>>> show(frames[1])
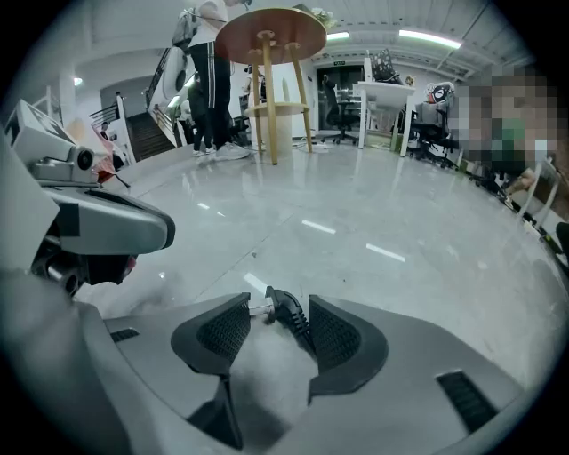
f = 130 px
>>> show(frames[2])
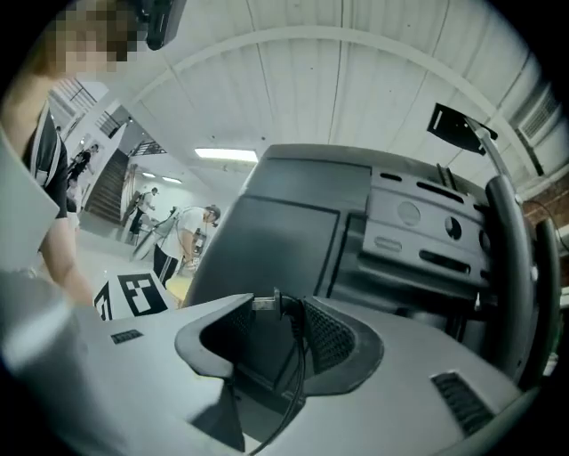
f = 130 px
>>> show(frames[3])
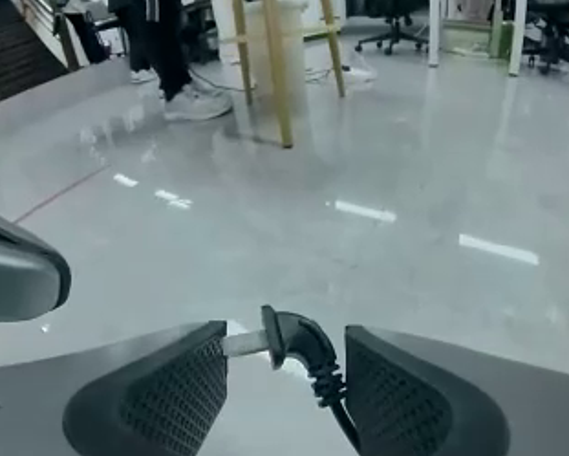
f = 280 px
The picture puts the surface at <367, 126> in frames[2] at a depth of 107.0 cm.
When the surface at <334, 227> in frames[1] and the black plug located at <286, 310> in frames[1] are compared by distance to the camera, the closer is the black plug located at <286, 310> in frames[1].
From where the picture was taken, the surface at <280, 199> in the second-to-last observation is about 27.8 cm away.
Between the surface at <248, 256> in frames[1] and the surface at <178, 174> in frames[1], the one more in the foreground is the surface at <248, 256> in frames[1].
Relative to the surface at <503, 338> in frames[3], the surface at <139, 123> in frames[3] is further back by 82.5 cm.
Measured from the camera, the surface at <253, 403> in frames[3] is 26.2 cm away.
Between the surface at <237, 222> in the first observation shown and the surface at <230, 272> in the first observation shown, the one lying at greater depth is the surface at <237, 222> in the first observation shown.
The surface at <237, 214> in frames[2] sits 29.7 cm from the camera.
